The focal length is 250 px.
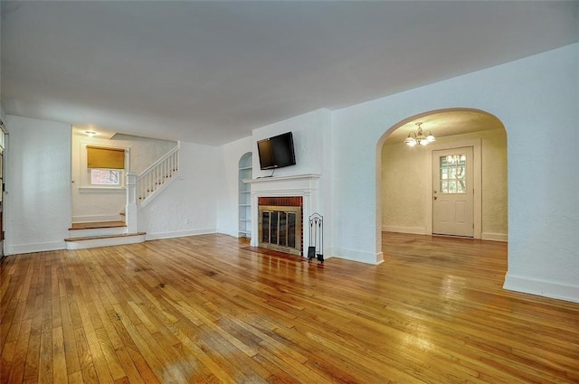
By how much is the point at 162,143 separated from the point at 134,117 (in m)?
2.97

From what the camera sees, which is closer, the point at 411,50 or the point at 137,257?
the point at 411,50

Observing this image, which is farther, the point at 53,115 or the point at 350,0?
the point at 53,115

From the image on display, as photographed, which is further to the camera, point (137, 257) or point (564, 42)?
point (137, 257)

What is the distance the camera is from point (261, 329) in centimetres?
204

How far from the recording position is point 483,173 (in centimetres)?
595

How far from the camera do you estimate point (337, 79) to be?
126 inches

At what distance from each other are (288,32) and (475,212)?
6116 millimetres

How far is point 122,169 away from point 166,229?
2205 mm

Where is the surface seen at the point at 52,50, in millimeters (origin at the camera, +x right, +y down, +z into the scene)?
(-2357, -1409, 2520)

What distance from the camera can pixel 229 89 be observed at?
11.6 feet

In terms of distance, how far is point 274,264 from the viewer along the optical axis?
4020 mm

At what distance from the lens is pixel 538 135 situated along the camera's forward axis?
2701 mm

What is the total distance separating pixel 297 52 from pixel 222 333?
2.67m

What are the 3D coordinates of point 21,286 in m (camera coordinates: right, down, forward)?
(-3.20, 1.13, 3.03)

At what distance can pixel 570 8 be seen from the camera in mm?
2020

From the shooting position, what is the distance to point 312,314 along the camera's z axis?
2277 mm

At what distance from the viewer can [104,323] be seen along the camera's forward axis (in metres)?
2.15

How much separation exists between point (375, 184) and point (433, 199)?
365 centimetres

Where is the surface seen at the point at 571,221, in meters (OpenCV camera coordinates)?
(2.82, 0.30, 2.54)

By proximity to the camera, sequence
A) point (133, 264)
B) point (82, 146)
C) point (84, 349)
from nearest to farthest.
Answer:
point (84, 349), point (133, 264), point (82, 146)

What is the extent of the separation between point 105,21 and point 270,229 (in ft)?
12.9

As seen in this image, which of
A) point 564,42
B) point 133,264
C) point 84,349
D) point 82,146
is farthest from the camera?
point 82,146
